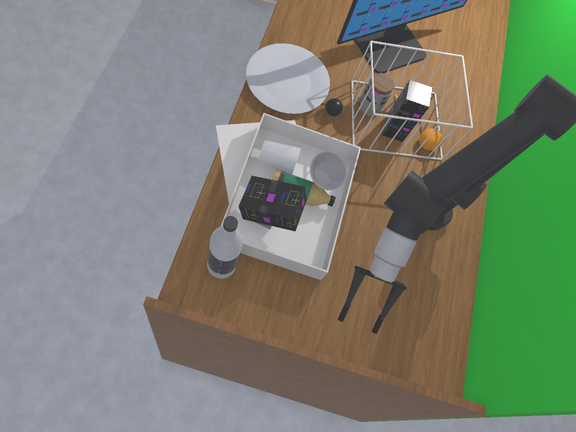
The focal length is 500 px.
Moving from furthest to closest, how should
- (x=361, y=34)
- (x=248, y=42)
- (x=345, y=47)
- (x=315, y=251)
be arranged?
(x=248, y=42), (x=345, y=47), (x=361, y=34), (x=315, y=251)

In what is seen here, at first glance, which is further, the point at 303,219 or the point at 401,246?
the point at 303,219

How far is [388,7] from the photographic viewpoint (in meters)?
1.498

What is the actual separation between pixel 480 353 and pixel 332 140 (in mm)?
705

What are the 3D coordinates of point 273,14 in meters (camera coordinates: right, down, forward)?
(-0.047, -0.680, 1.698)

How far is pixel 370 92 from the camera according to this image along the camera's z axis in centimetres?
151.8

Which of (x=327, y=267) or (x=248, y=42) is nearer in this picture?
(x=327, y=267)

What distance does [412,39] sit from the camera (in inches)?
69.25

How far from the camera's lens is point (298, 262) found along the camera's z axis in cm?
129.2

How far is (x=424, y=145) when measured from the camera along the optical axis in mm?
1563

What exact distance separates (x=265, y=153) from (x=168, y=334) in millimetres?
582

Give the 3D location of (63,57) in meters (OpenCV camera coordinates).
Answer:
(-1.115, -0.787, 2.489)

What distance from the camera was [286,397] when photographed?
2019 millimetres

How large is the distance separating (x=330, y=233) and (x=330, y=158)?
212mm

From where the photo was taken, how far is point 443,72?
1.739 metres

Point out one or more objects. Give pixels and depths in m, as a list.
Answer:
- bottle (225,249): 1.130 m
- jar (381,93): 1.502 m
- plate (288,78): 1.601 m
- cup (279,156): 1.399 m

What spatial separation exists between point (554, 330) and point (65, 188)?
1984 millimetres

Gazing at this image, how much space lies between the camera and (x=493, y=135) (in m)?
0.981
